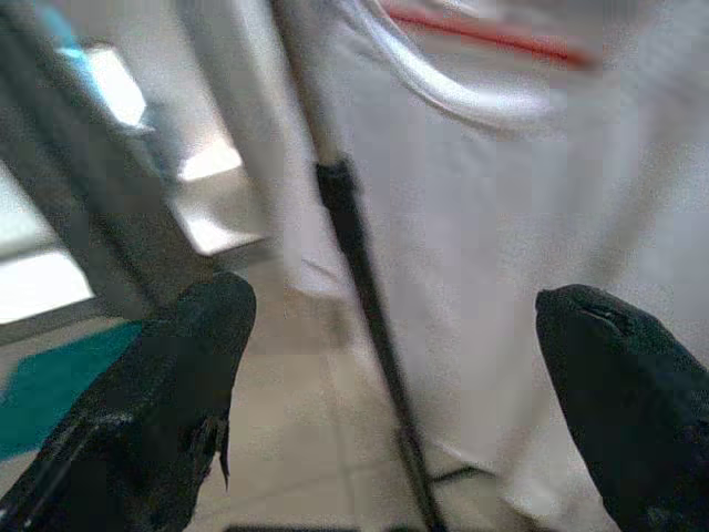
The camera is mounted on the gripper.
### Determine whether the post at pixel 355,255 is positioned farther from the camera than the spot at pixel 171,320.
Yep

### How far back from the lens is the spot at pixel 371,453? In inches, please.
35.1 inches

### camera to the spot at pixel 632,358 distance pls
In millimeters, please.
70 millimeters

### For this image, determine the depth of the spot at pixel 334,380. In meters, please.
1.027 meters

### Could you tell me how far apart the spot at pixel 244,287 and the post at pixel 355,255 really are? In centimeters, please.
24.1 centimeters

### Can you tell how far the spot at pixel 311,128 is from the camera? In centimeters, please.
27.7 centimeters

